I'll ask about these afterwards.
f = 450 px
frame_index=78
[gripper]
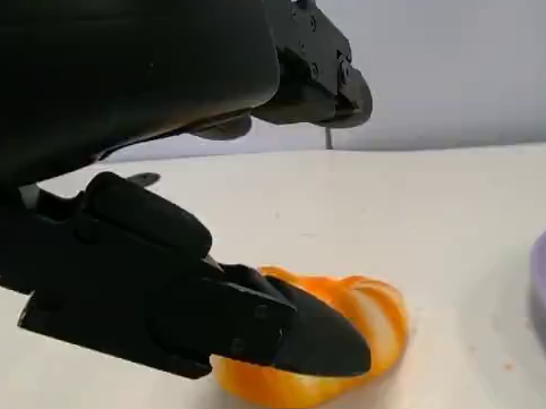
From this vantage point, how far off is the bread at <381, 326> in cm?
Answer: 22.1cm
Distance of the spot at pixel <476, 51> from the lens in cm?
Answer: 46.5cm
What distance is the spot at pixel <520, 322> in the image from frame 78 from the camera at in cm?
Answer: 25.5cm
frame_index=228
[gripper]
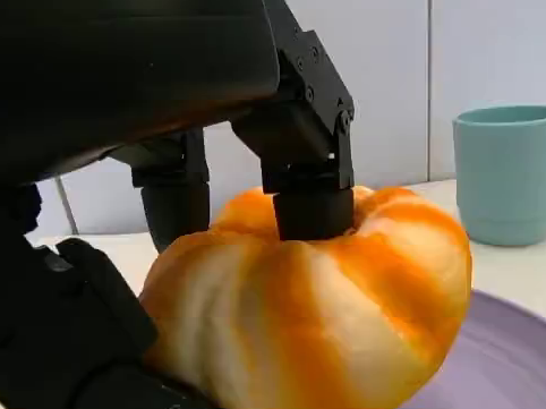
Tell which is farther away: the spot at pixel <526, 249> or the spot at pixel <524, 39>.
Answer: the spot at pixel <524, 39>
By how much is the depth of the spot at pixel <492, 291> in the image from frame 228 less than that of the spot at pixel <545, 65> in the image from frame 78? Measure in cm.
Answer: 16.5cm
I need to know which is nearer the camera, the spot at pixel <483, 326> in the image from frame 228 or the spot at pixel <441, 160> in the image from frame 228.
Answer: the spot at pixel <483, 326> in the image from frame 228
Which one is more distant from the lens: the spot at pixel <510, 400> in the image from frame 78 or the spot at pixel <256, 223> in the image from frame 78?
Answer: the spot at pixel <256, 223> in the image from frame 78
